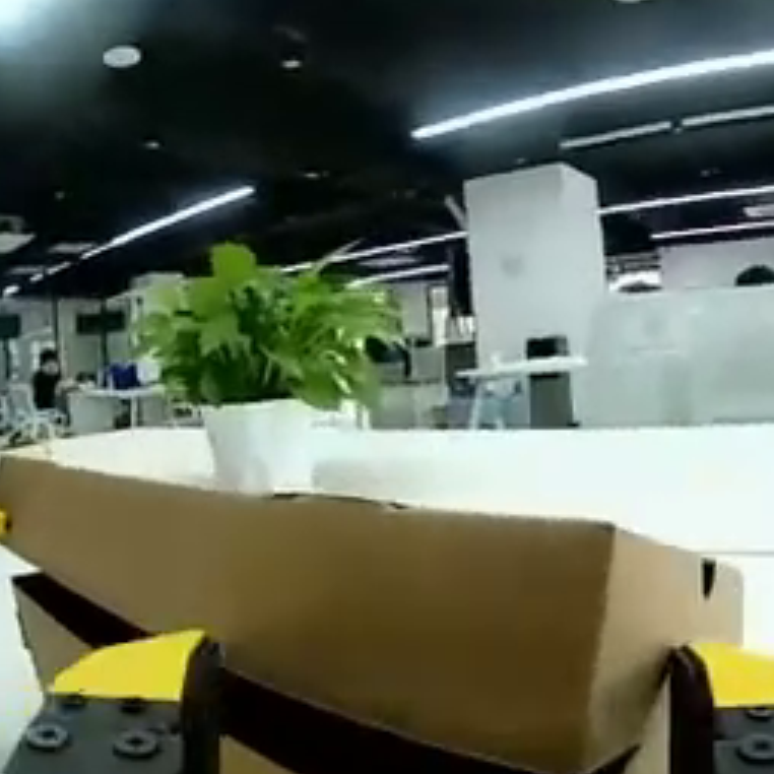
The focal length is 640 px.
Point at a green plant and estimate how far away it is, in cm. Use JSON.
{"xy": [254, 333], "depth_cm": 76.2}
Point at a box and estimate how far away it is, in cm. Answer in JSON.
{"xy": [443, 702], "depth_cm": 9.1}
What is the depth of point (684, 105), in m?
4.190
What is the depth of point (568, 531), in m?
0.090
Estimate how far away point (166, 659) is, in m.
0.095
